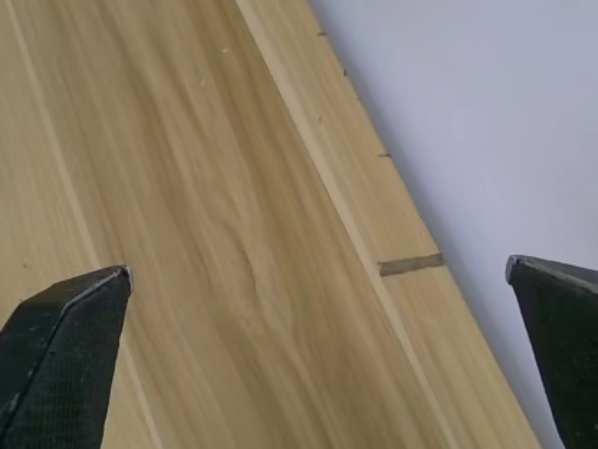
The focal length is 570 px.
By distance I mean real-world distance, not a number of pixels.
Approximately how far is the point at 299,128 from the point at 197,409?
0.615 ft

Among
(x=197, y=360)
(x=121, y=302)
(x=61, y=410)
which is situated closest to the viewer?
(x=61, y=410)

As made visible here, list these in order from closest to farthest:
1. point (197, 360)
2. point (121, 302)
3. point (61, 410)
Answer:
1. point (61, 410)
2. point (121, 302)
3. point (197, 360)

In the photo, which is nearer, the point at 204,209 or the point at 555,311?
the point at 555,311

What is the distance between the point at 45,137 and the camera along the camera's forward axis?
1.031ft

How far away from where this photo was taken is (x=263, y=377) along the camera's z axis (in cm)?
29.7

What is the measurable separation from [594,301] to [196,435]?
0.236 meters

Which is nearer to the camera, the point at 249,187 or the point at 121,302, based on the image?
the point at 121,302

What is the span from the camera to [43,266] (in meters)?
0.284

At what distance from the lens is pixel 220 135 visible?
0.350 m

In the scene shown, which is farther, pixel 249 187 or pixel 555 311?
pixel 249 187

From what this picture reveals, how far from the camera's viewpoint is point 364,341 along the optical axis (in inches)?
12.77

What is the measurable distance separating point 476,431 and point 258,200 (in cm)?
18.3

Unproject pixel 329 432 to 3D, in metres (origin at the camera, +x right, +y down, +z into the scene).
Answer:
(0.016, 0.109, 0.297)

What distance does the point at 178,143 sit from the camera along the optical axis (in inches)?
13.36

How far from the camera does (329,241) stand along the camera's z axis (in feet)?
1.129

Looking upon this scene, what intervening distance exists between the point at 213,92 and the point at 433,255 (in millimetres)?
176

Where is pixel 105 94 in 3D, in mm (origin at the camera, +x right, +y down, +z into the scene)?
(-119, -80, 338)

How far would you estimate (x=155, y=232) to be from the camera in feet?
1.023

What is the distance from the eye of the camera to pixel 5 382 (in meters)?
0.062

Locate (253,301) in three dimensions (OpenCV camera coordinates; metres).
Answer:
(-0.026, 0.043, 0.313)

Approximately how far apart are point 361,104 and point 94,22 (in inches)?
7.33

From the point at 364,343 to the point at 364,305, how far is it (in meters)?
0.022
